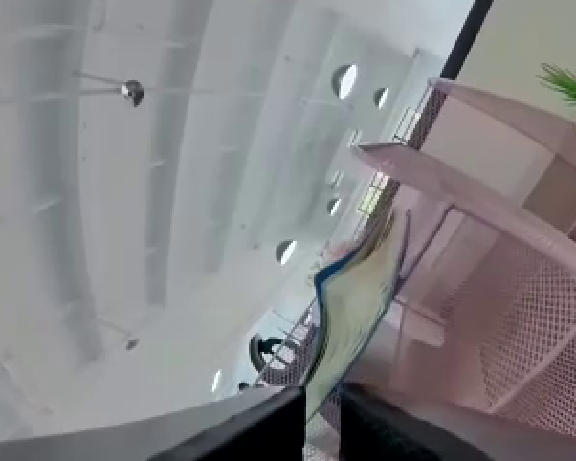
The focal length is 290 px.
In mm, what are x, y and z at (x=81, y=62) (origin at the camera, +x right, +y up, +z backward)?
(-1715, 1376, -1959)

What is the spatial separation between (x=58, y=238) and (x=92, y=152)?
0.946 meters

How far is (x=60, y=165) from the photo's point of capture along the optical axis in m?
2.312

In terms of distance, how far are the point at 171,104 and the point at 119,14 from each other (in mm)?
1150

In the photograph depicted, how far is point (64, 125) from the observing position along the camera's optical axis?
216.5 centimetres

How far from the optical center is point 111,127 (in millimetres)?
2619

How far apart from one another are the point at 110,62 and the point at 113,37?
22.1 centimetres

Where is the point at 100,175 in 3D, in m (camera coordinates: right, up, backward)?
(-1.953, 0.582, -2.764)

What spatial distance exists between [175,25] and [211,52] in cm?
58.3

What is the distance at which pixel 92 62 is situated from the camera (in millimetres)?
2043

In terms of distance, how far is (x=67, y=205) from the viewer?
2.561 m

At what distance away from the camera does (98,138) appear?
8.379 feet

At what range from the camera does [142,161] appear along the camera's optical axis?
3.165 m

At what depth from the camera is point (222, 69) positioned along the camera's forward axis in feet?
10.935

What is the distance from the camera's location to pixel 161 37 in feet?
8.238

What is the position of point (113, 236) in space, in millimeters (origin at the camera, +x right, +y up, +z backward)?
(-2092, -56, -3254)
